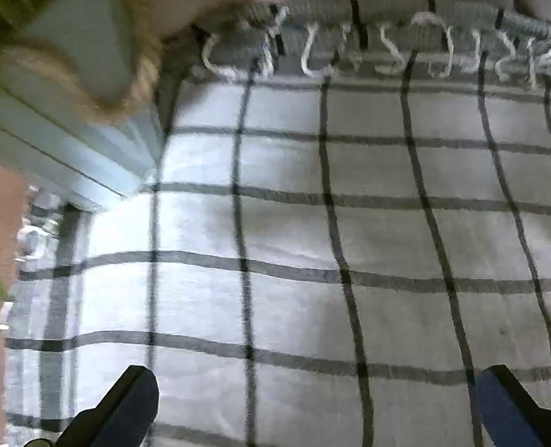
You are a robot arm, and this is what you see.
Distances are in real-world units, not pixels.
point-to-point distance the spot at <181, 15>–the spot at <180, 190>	146 mm.
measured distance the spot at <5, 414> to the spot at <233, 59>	326 mm.
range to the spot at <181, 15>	273 mm.
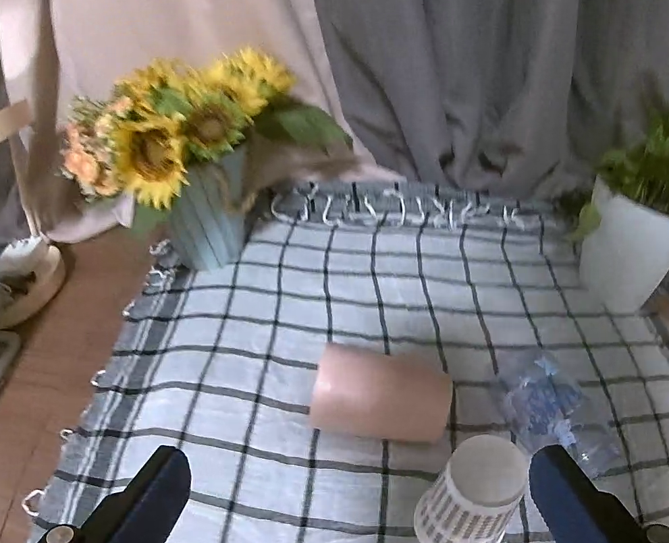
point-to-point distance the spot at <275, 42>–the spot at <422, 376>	447 mm.
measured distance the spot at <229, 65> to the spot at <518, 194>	440 mm.
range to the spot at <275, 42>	482 mm.
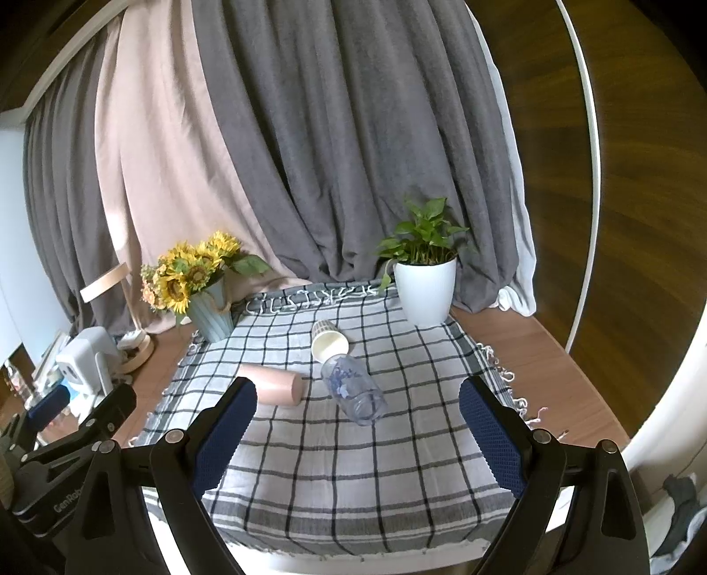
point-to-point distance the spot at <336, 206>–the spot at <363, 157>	151 mm.
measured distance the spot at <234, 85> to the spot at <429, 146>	486 mm.
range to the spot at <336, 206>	678 mm.
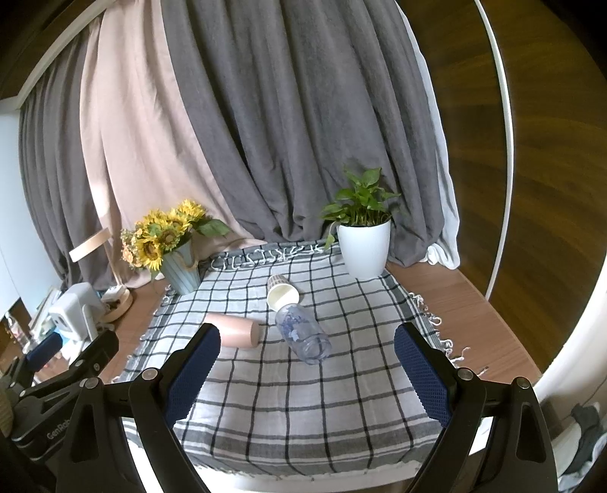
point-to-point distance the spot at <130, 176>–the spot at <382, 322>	857 mm.
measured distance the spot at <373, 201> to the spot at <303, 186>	212 mm.
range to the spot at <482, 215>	422 mm.
